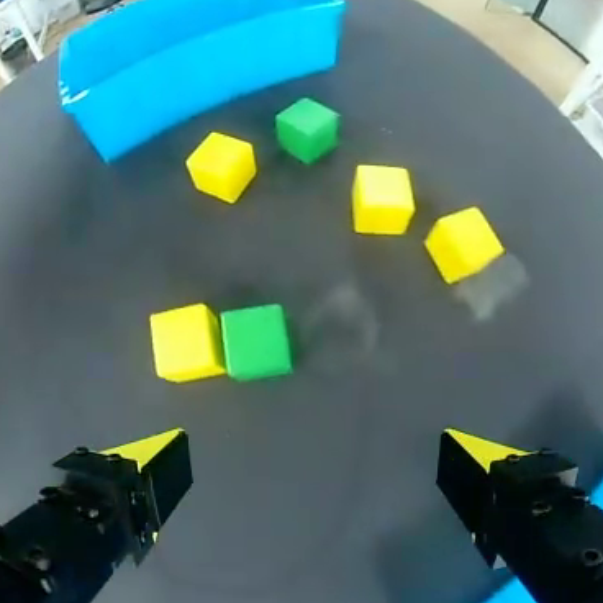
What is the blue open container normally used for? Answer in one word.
Storage
In this picture, how far from the camera is the green cube at pixel (259, 341) in inches? Leave out the unit.
6.1
Before I do anything, I need to know how wide the green cube at pixel (259, 341) is. [inches] Leave out the unit.
1.2
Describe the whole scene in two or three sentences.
A dark tabletop holds several yellow and green cubes, with a bright blue open container near the top left. Two black gripper fingers with yellow parts reach in from the lower corners. Parts of a room with a light-colored floor can be seen beyond the table's edge.
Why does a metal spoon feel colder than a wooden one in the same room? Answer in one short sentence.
Metal conducts heat away from your hand faster than wood does.
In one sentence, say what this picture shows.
Small colored cubes are scattered on a dark surface in front of a pair of black gripper fingers with yellow parts.
